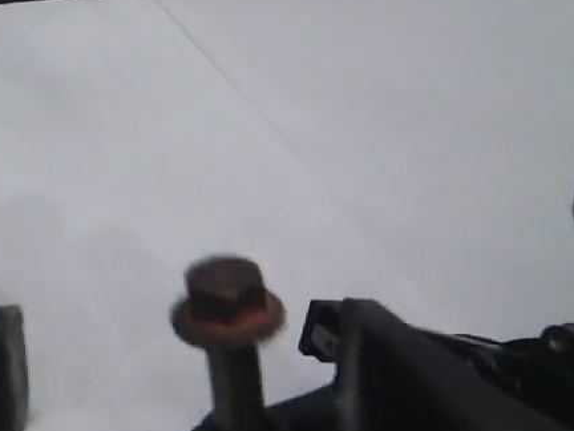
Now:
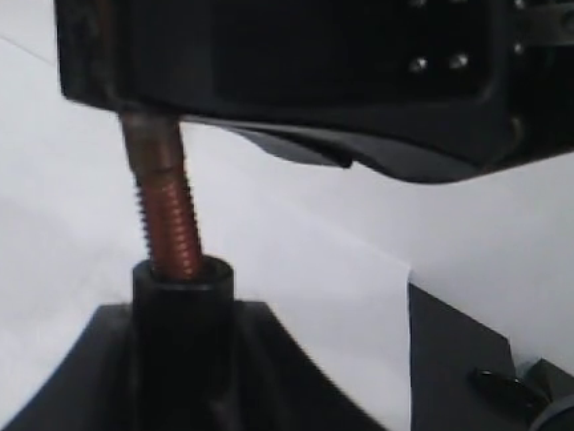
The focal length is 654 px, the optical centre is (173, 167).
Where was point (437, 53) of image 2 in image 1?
moved
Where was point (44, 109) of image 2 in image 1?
[192, 104]
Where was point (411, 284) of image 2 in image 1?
hidden
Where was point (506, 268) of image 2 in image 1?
out of view
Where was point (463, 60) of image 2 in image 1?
moved
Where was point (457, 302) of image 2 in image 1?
out of view
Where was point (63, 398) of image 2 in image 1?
on the gripper
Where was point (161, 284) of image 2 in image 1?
on the gripper
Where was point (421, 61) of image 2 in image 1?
moved
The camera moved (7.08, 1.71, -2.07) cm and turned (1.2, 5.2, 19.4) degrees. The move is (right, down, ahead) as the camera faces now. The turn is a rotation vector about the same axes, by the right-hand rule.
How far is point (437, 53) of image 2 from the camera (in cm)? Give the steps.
Same point in image 1: it moved, so can't triangulate
Depth by eye ≈ 10.1 cm
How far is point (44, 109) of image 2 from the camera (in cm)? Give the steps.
Same point in image 1: (192, 104)
Lens distortion: small
Corrected for the turn = (192, 104) rotated by (-1.2, -5.2, -19.4) degrees = (114, 125)
Shift in x = 114 - 44 = 70 px
Pixels from centre = 114 - 173 = -59 px
Depth = (focal length · move right - pixels from centre · move ahead) / shift = (654 · 7.08 - (-59) · (-2.07)) / 70 = (4630.32 - 122.13) / 70 = 4508.19 / 70 = 64.4 cm
